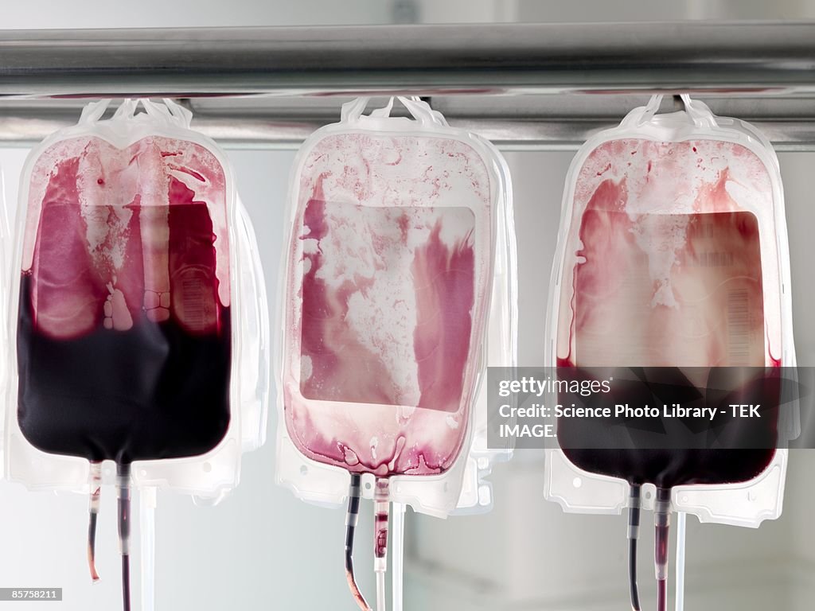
Input: What's the length of the vector from the plastic iv bag at (673, 298) to the barcode on label at (738, 328)?
A: 0.5 inches
B: 1.4 inches
C: 0.9 inches
D: 0.3 inches
Output: B
Input: how far away is the barcode on label at (738, 328) from the camera in this shot
A: 47.8 inches
B: 21.9 inches
Output: B
Input: camera to the printed label inside bag at (670, 290) distance pls
A: 22.1 inches
B: 38.7 inches
C: 67.8 inches
Output: A
Input: What's the straight distance from the printed label inside bag at (670, 290) over to the blood bag at (384, 305)?
A: 10.7 inches
B: 5.9 inches
Output: B
Input: Camera-to-blood bag at (384, 305) range?
A: 22.9 inches
B: 33.5 inches
Output: A
Input: distance between pixel (495, 453) and pixel (337, 257)?
A: 5.4 inches
B: 3.0 inches
Output: A
